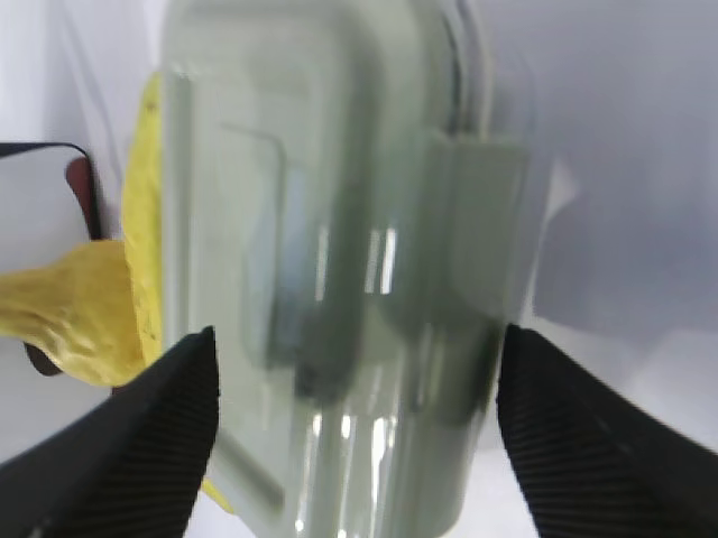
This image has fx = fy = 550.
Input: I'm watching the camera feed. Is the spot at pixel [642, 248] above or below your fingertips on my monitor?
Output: above
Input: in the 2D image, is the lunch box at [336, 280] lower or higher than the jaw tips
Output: higher
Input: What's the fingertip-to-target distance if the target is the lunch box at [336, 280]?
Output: 2.6cm
